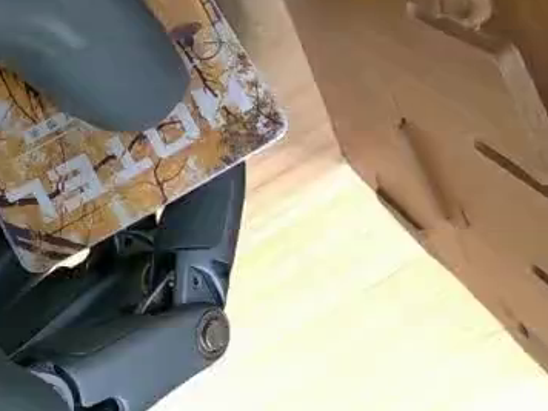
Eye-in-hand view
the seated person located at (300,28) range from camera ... Can't see any seated person.
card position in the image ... (96,171)
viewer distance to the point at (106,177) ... 118 mm.
